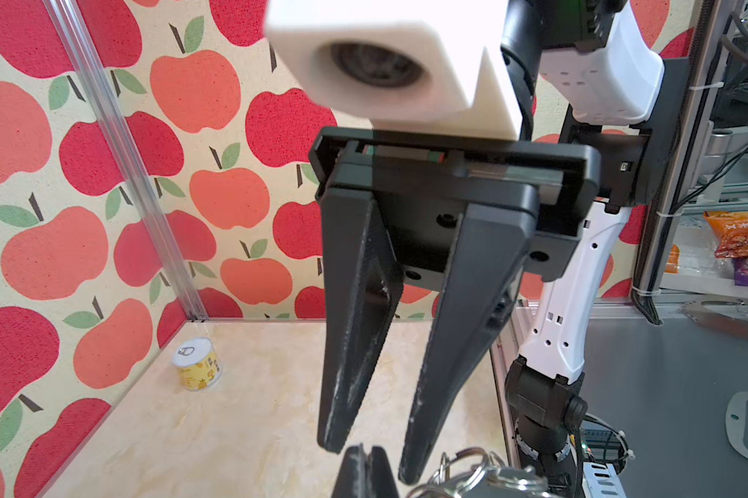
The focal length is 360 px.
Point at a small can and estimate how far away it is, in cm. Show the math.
Location: (198, 364)
Edge pixels: (187, 340), (206, 387)
Size in pixels = √((206 − 187)² + (387 − 340)²) = 51 px
Real size ≈ 9.4 cm
Depth = focal length × real size / size in pixels = 360 × 9.4 / 51 = 66.4 cm
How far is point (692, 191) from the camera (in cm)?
59.8
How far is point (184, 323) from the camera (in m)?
0.934
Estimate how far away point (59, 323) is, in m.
0.646
